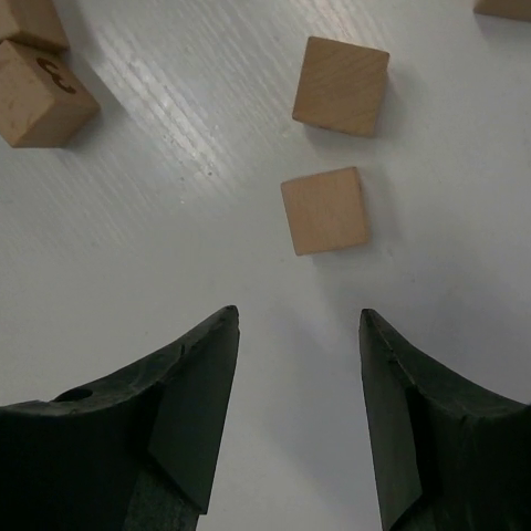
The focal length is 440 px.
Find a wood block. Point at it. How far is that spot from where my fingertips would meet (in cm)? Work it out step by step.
Where the fingertips would meet: pixel (297, 317), depth ≈ 14.9 cm
Wood block: pixel (344, 76), depth ≈ 15.5 cm
Forward = object depth - fingertip depth = 15.5 - 14.9 = 0.6 cm
Right of the fingertips ≈ 1.6 cm
Down from the fingertips ≈ -8.5 cm
Total distance = √(forward² + right² + down²) = √(0.6² + 1.6² + (-8.5)²) = 8.7 cm
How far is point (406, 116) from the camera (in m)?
0.183
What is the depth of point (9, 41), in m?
0.167
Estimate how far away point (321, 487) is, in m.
0.235
